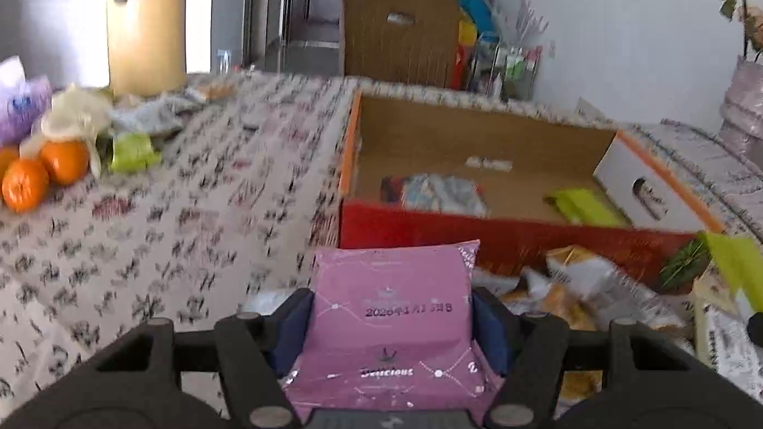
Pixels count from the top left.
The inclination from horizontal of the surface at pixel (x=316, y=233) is 0°.
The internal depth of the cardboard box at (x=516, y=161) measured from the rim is 6.7 cm.
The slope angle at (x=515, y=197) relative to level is 1°.
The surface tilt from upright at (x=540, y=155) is 1°.
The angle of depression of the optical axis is 33°.
